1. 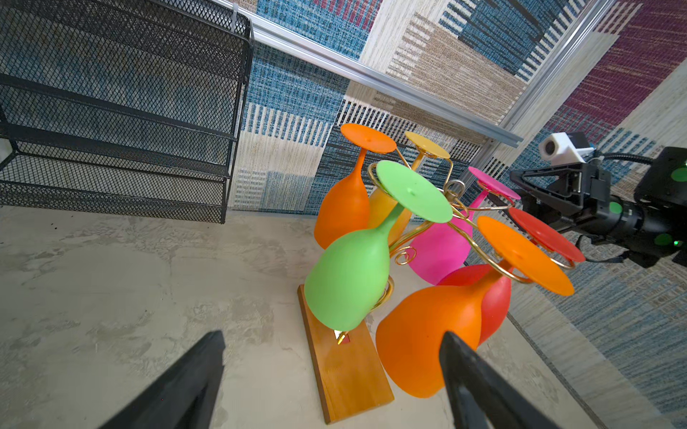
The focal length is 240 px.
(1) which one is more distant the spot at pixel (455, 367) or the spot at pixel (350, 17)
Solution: The spot at pixel (350, 17) is the more distant one.
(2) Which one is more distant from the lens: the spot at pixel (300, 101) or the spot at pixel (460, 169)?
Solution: Looks like the spot at pixel (460, 169).
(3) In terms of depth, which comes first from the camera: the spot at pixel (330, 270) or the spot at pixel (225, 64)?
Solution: The spot at pixel (330, 270) is nearer.
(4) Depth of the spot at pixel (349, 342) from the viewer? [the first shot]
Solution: 0.439 metres, roughly.
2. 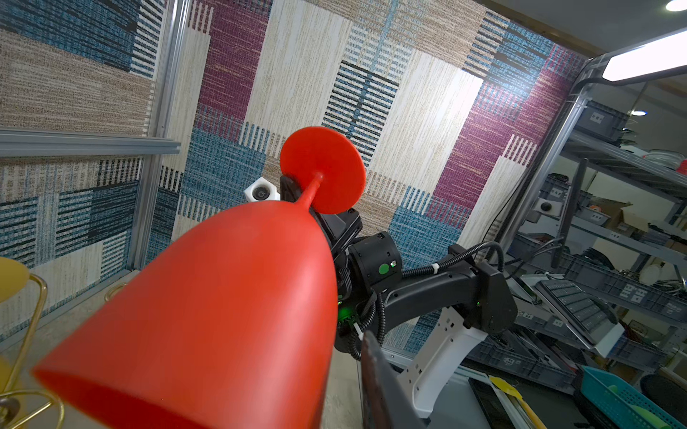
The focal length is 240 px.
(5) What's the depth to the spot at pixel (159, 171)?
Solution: 0.697 metres from the camera.
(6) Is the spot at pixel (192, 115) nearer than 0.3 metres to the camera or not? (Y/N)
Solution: N
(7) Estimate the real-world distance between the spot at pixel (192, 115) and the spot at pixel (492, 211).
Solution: Around 0.893 metres.
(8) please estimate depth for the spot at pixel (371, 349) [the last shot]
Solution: Its depth is about 0.082 metres.
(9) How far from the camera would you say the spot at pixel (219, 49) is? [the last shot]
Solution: I'd say 0.620 metres.
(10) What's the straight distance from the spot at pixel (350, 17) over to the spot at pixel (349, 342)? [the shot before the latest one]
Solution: Approximately 0.564 metres.
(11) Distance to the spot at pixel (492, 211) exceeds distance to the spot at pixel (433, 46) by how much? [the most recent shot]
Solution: Approximately 0.109 metres.
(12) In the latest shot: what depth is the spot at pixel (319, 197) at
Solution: 0.206 metres, roughly.
